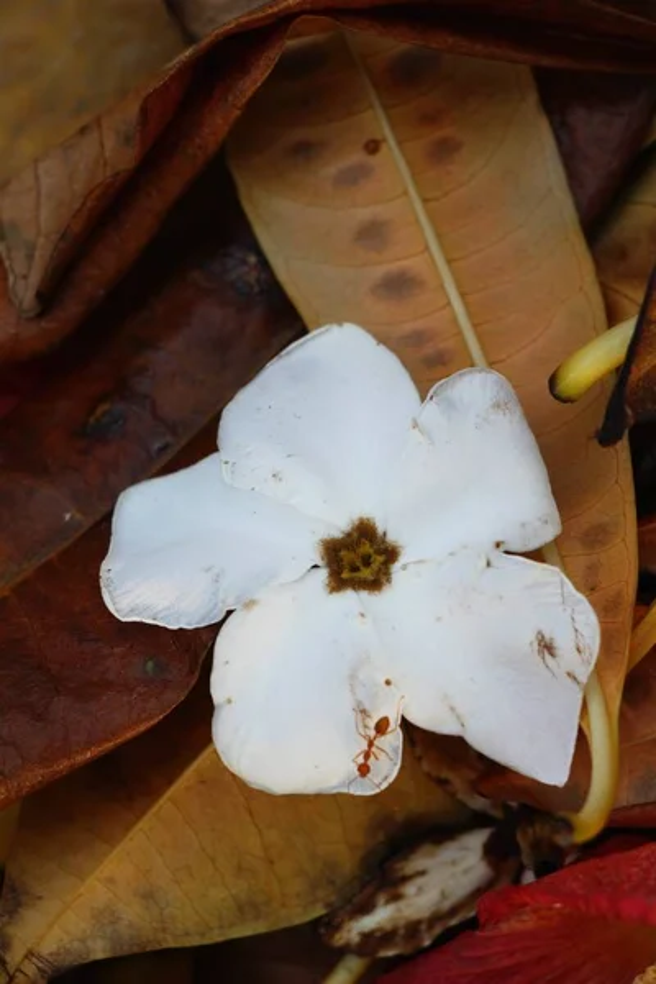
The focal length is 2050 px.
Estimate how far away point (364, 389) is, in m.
0.236
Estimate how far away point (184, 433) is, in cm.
25.4
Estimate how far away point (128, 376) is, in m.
0.257
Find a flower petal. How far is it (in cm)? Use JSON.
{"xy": [491, 655], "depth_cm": 22.9}
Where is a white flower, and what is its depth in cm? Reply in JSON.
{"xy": [363, 571], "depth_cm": 23.4}
